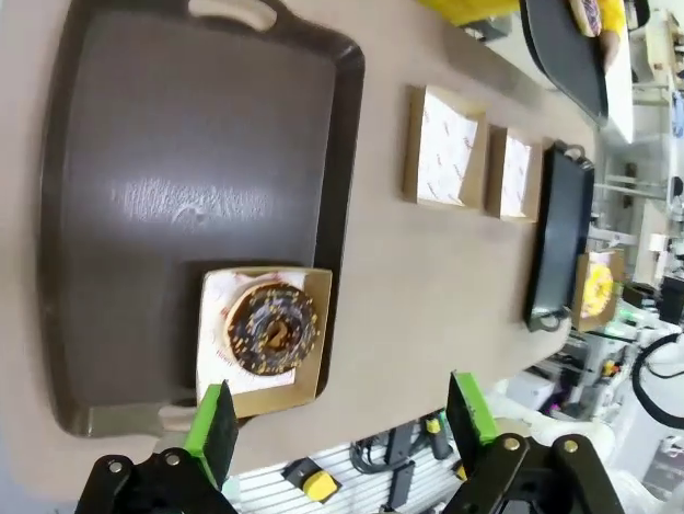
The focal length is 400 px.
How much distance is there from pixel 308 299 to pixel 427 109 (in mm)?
279

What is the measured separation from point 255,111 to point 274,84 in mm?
33

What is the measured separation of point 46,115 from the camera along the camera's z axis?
0.234m

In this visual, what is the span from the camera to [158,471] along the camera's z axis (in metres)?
0.081

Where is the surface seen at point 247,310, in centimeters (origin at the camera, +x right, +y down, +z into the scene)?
(-8.4, 4.8, 34.4)

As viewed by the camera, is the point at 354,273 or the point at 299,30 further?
the point at 354,273

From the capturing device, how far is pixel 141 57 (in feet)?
0.897

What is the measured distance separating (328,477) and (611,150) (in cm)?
415.8

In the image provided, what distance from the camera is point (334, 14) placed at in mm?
373

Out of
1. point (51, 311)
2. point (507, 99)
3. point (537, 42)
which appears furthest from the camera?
point (507, 99)

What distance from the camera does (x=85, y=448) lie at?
0.298 metres

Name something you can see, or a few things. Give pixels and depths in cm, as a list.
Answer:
- chocolate sprinkled donut (270, 329): 36.1 cm

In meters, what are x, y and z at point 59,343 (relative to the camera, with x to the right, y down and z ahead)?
(-0.242, 0.074, 0.274)

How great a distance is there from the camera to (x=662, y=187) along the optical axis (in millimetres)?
2924

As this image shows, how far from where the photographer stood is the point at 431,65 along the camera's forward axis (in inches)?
18.45

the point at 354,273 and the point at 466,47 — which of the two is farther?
the point at 466,47

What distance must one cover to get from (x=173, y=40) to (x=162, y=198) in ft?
0.462

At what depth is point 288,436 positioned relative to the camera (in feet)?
1.453
